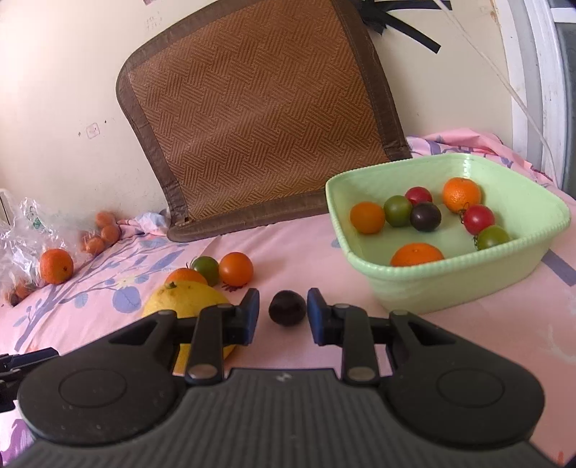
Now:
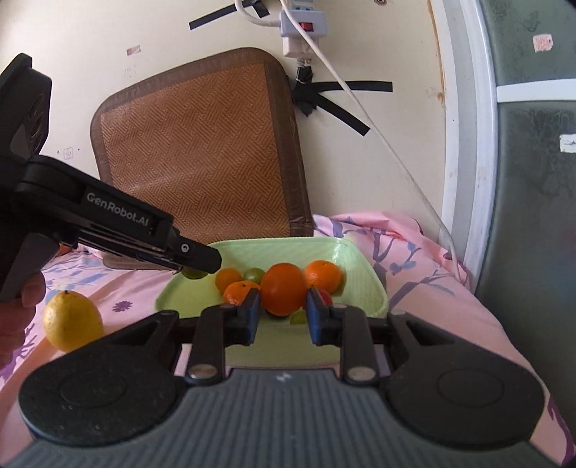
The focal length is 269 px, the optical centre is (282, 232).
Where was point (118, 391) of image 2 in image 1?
on the gripper
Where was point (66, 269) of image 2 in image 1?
[123, 259]
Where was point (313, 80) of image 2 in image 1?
[376, 0]
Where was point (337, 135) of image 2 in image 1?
[412, 53]
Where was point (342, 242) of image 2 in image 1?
[465, 156]
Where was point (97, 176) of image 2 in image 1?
[137, 144]
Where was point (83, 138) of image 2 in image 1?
[109, 107]
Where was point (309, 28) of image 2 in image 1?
out of view
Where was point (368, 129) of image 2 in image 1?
[439, 46]
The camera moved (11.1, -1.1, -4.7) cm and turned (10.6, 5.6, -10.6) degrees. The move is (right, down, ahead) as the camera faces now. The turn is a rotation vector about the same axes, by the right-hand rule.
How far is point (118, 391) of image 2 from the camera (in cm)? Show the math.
Same point in image 1: it moves with the camera, so can't triangulate
Depth by eye ~ 4.3 cm
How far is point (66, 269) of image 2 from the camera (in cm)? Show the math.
Same point in image 1: (123, 259)
Lens distortion: too large to triangulate
Depth by eye ~ 37.0 cm
